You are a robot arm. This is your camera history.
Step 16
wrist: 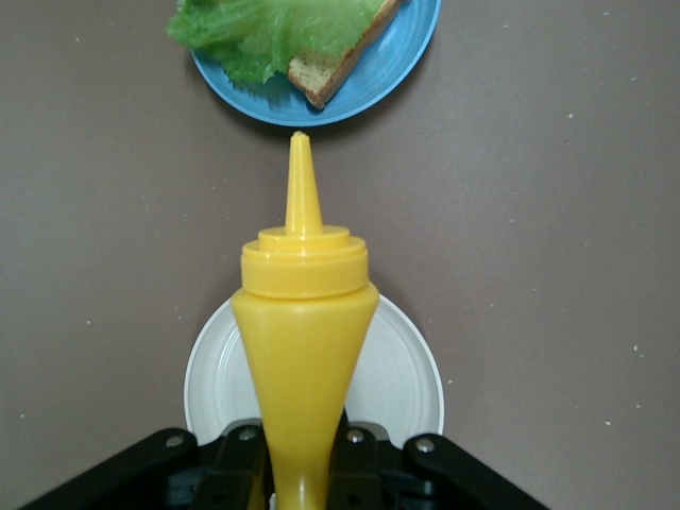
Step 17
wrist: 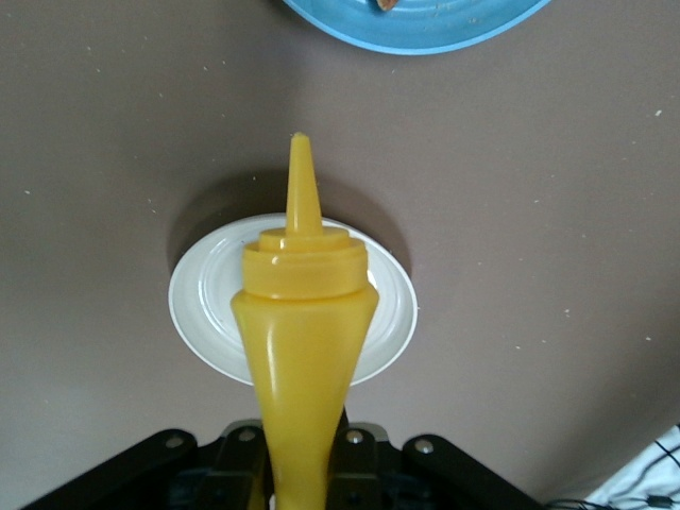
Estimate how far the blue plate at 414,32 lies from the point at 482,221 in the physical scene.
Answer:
About 147 millimeters.
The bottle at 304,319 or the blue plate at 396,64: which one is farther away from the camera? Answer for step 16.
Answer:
The blue plate, by depth.
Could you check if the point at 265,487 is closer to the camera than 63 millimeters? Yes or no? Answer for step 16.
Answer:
No.
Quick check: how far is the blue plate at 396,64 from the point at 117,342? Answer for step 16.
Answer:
They're about 327 millimeters apart.
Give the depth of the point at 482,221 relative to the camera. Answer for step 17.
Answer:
309 millimeters from the camera.
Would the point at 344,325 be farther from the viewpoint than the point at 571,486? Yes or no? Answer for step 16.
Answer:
No.
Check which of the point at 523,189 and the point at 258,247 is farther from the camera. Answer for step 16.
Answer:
The point at 523,189 is more distant.
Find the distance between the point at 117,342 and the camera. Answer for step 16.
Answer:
It's about 357 millimeters away.
